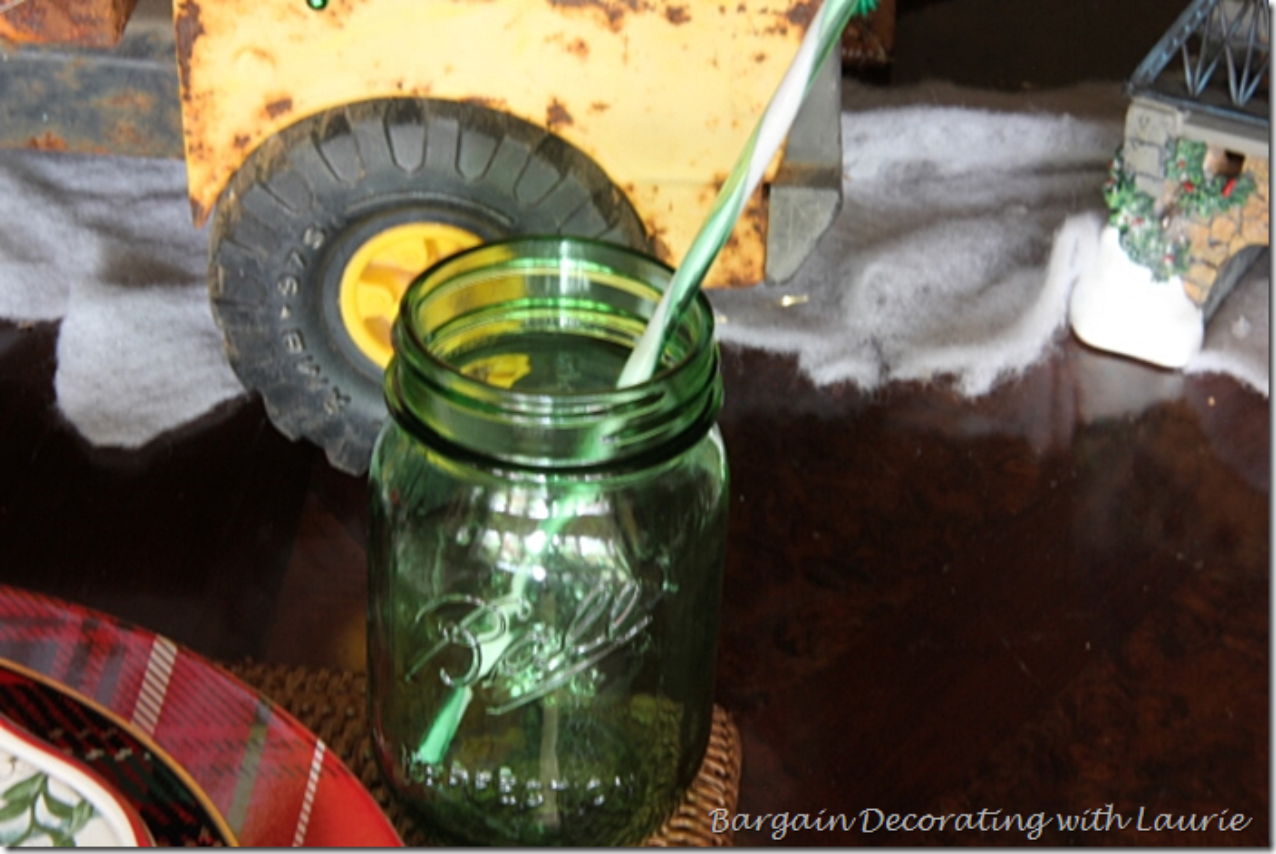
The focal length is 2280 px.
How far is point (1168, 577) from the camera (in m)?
0.656
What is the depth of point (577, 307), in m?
0.470
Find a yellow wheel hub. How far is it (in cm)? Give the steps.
Position in the image: (390, 278)
Opposite edges: (348, 332), (435, 223)
Span in the image = sqrt((435 - 348)^2 + (332 - 223)^2) = 139 px
True span ≈ 4.0 cm
Depth = focal length * true span / span in the image = 2280 * 4.0 / 139 = 65.6 cm
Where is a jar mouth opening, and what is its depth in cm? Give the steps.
Position in the image: (550, 354)
Opposite edges: (394, 339), (716, 365)
Span in the image = sqrt((716 - 394)^2 + (365 - 339)^2) = 323 px
True span ≈ 6.5 cm
Depth = focal length * true span / span in the image = 2280 * 6.5 / 323 = 45.9 cm
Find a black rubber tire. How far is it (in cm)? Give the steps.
Position in the image: (350, 207)
Opposite edges: (227, 341), (539, 127)
Span in the image = sqrt((539 - 227)^2 + (341 - 127)^2) = 378 px
True span ≈ 10.6 cm
Depth = focal length * true span / span in the image = 2280 * 10.6 / 378 = 63.9 cm
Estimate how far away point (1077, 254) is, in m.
0.804
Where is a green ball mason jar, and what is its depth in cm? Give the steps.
Position in the image: (542, 548)
Opposite edges: (537, 842), (553, 238)
Span in the image = sqrt((553 - 537)^2 + (842 - 238)^2) = 604 px
True span ≈ 12.4 cm
Depth = focal length * true span / span in the image = 2280 * 12.4 / 604 = 46.8 cm
